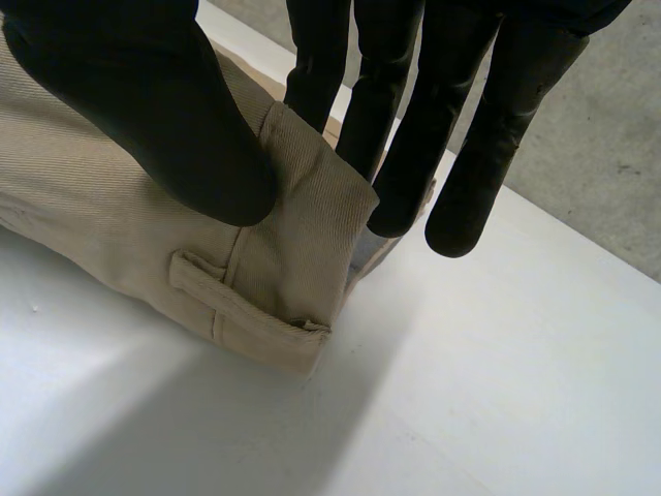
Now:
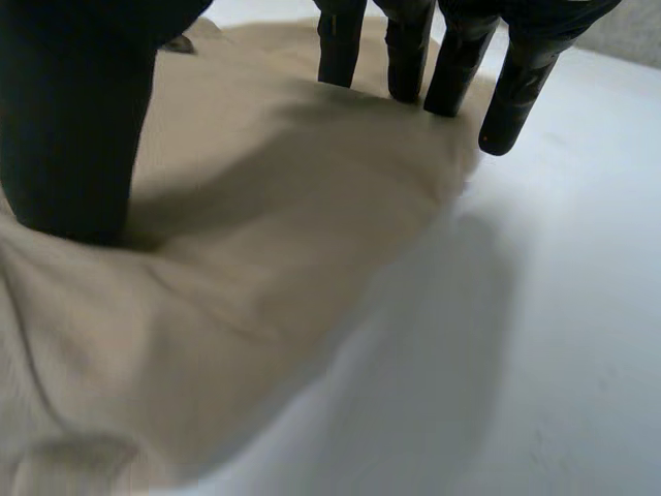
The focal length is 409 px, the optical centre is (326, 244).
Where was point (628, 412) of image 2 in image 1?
[384, 385]
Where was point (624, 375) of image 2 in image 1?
[387, 363]
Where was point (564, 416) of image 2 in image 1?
[344, 386]
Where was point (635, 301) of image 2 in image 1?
[406, 317]
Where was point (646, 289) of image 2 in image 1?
[414, 310]
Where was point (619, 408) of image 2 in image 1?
[379, 383]
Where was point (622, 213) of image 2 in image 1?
[413, 258]
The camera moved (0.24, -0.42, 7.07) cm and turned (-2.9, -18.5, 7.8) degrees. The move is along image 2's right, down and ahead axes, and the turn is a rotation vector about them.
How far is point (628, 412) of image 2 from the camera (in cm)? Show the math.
In image 1: (384, 385)
Lens distortion: small
With the camera's turn undone = (384, 385) rotated by (2.9, 18.5, -7.8) degrees = (548, 357)
Shift in x = 548 - 628 = -80 px
Pixels from centre = 548 - 326 = 222 px
Depth = (focal length * move right - pixels from centre * move ahead) / shift = (409 * 0.24 - 222 * 7.07) / (-80) = (98.16 - 1569.54) / (-80) = -1471.38 / (-80) = 18.4 cm
